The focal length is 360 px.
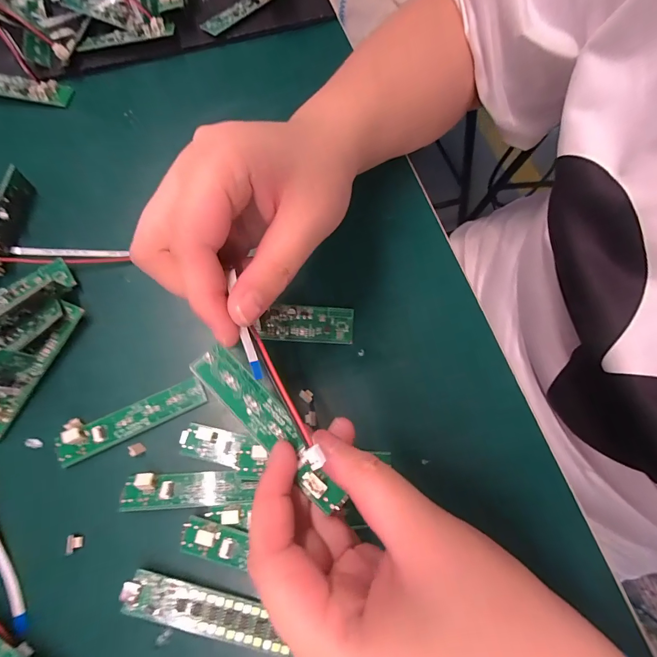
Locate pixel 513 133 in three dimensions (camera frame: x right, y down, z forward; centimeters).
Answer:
(14.3, -15.1, 27.9)

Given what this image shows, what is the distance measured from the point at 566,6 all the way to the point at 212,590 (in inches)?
14.04

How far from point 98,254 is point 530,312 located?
337 mm

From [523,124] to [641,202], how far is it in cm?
13.6

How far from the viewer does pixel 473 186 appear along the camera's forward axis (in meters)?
0.980

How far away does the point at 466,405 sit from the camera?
21.9 cm

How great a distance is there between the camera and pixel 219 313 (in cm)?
13.7

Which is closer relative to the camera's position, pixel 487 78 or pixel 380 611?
pixel 380 611

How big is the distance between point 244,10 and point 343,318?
0.312 meters

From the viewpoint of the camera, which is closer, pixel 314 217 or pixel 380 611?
pixel 380 611

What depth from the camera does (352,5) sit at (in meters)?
0.533

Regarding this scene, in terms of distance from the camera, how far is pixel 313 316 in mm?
225

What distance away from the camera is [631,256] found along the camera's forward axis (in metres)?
0.180

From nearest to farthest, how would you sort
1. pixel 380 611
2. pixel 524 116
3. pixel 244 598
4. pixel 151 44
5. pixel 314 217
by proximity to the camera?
1. pixel 380 611
2. pixel 314 217
3. pixel 244 598
4. pixel 524 116
5. pixel 151 44

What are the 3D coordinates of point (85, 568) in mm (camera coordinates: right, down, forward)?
(-123, 121, 183)

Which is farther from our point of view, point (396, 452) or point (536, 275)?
point (536, 275)

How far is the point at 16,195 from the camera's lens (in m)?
0.254

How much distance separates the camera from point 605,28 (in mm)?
178

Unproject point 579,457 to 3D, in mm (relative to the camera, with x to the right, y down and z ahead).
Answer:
(196, 100, 282)

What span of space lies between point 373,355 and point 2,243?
259 millimetres

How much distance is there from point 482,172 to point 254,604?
1054 mm

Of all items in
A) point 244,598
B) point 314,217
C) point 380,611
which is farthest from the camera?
point 244,598

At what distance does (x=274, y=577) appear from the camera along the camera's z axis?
111mm
